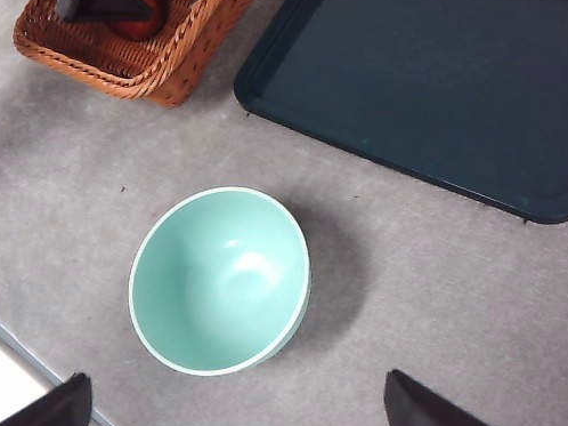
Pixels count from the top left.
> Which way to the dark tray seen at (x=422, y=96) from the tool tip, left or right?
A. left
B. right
B.
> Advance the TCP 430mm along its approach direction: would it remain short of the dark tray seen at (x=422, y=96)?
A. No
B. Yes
A.
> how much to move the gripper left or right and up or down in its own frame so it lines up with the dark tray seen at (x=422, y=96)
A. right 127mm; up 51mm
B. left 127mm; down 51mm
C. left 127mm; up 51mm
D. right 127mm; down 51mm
A.
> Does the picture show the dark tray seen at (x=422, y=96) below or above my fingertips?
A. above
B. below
A.
